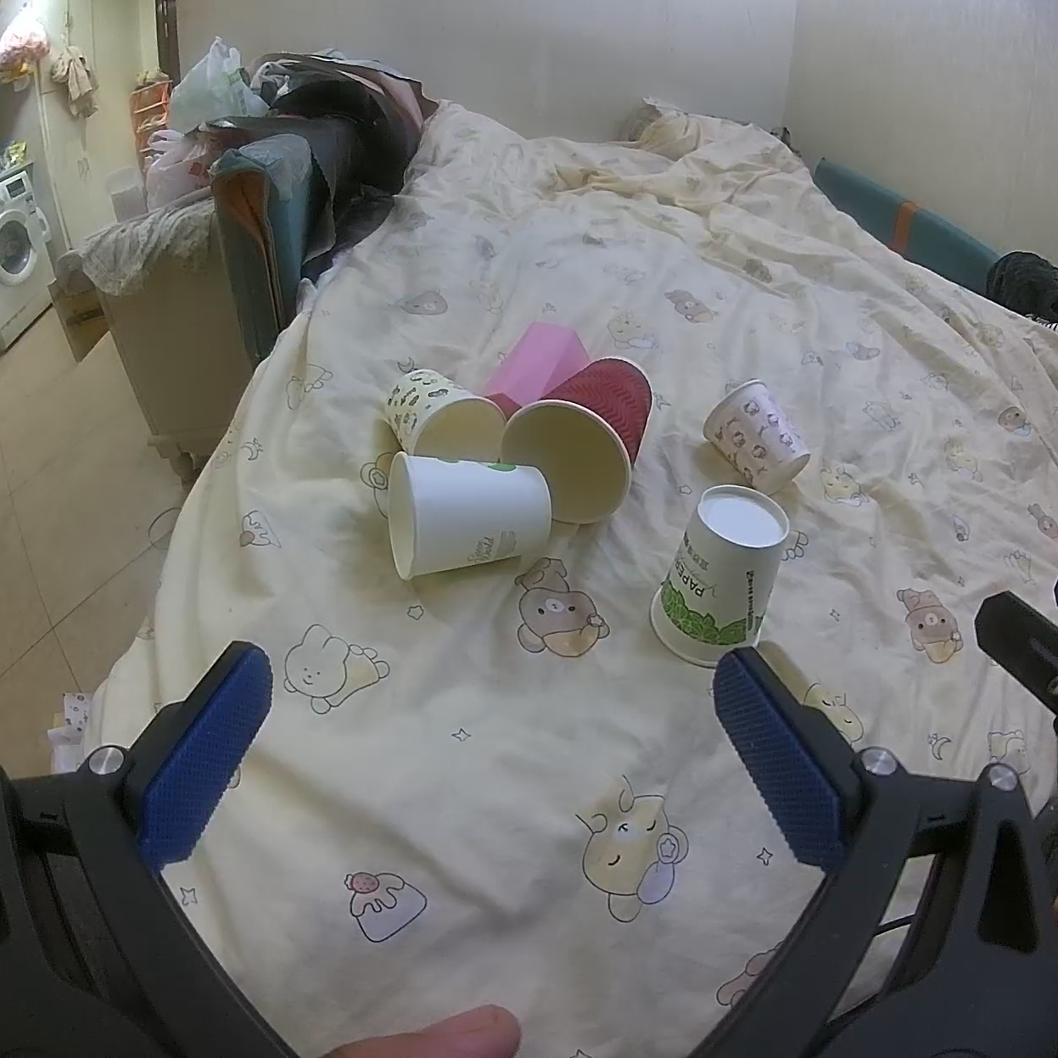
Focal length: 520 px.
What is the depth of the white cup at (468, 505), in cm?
27.8
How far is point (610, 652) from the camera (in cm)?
26.8
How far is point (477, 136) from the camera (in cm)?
98.6
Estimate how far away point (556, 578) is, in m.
0.309
